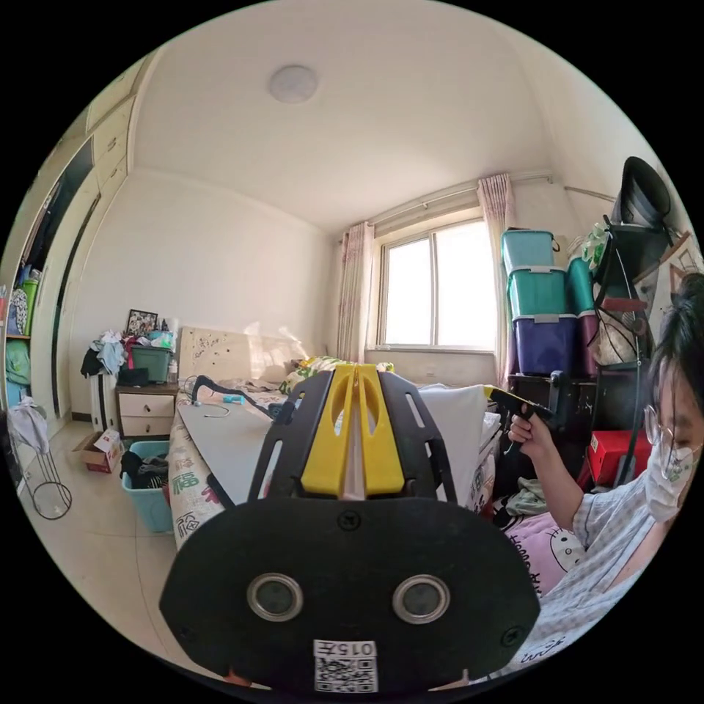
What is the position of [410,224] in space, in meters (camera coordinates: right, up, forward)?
(0.839, 2.014, 2.673)

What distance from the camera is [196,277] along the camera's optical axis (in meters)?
2.145

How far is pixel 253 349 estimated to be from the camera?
9.013 ft

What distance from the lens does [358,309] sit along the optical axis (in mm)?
3023

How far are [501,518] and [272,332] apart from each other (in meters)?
3.349

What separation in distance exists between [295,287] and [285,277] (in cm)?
23.5

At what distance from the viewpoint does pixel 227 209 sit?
230.3 cm

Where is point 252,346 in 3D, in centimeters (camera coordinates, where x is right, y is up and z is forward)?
(-147.1, 16.5, 274.7)

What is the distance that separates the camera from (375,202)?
2708mm

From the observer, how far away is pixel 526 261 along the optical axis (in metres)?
1.122

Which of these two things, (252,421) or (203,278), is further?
(203,278)

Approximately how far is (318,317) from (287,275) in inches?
35.72

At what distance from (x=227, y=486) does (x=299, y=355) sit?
9.351 ft

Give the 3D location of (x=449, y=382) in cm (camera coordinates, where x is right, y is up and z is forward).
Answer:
(108.4, -27.8, 219.4)

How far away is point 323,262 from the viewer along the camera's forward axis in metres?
3.577

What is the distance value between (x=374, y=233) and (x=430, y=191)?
118.3 cm

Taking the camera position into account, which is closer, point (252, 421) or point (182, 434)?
point (182, 434)

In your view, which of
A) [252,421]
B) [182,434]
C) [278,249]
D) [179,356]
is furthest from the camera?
[278,249]

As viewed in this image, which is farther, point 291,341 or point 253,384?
point 291,341

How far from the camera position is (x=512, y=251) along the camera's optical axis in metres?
1.215

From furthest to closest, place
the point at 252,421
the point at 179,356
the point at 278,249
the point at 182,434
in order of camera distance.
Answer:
1. the point at 278,249
2. the point at 179,356
3. the point at 252,421
4. the point at 182,434

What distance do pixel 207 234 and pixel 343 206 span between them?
2160 millimetres

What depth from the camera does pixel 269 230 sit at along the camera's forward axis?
2.824 m
